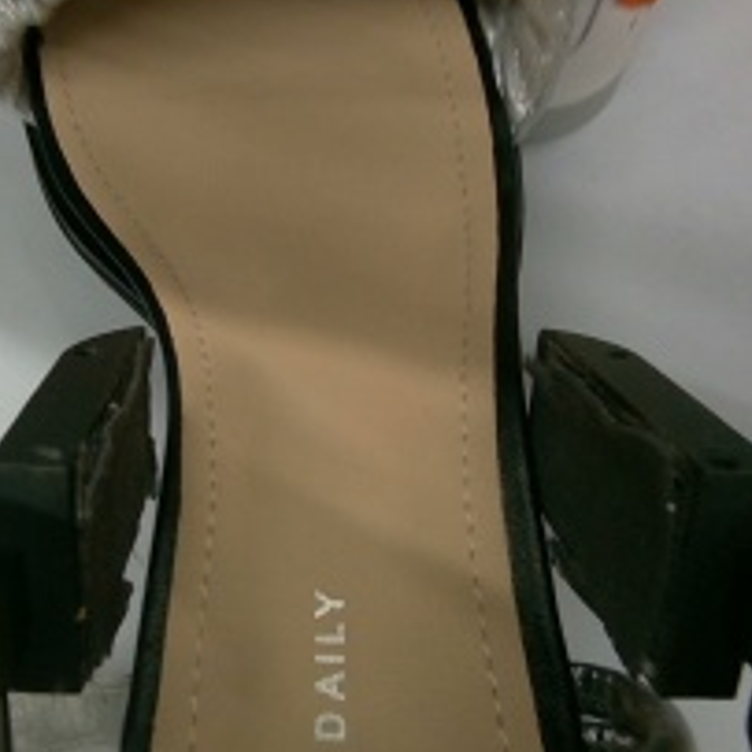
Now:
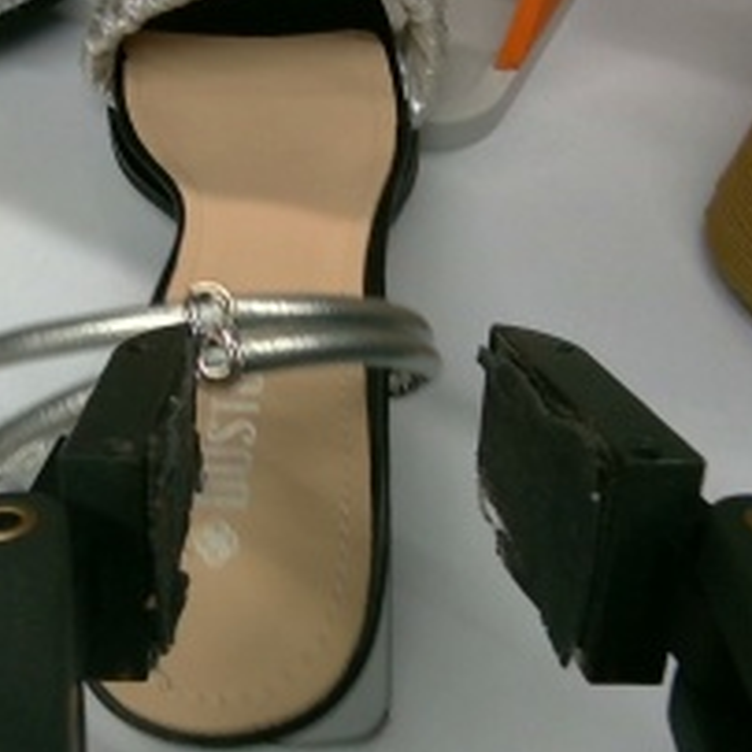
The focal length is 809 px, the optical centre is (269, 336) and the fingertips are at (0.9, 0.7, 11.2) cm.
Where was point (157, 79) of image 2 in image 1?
[95, 75]
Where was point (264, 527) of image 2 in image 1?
out of view
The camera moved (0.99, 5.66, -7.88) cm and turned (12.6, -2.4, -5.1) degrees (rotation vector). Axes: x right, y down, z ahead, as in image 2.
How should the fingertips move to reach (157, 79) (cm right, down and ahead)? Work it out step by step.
Same point in image 1: (95, 75)
Lens distortion: small
Corrected for the turn = (95, 75) rotated by (-12.6, 2.4, 5.1) degrees = (152, 250)
Parallax in y = 250 - 79 = 171 px
Pixels from centre = 250 - 336 = -86 px
Depth = (focal length × move down - pixels from centre × move ahead) / parallax = (809 × 5.66 - (-86) × (-7.88)) / 171 = (4578.94 - 677.68) / 171 = 3901.26 / 171 = 22.8 cm
Right of the camera = (x - centre x) × depth / focal length = (157 - 269) × 22.8 / 809 = -3.2 cm
Down from the camera = (y - centre y) × depth / focal length = (79 - 336) × 22.8 / 809 = -7.2 cm
Offset = (right, down, depth) - fingertips = (-3.2, -7.2, 22.8) - (0.9, 0.7, 11.2) = (-4.1, -7.9, 11.6) cm
Between the fingers? no
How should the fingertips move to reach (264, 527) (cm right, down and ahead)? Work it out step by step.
Same point in image 1: out of view, so can't triangulate
Depth ≈ 14.1 cm
Right of the camera = (x - centre x) × depth / focal length = (264 - 269) × 14.1 / 809 = -0.1 cm
Down from the camera = (y - centre y) × depth / focal length = (527 - 336) × 14.1 / 809 = 3.3 cm
Offset = (right, down, depth) - fingertips = (-0.1, 3.3, 14.1) - (0.9, 0.7, 11.2) = (-1.0, 2.6, 2.9) cm
Between the fingers? no
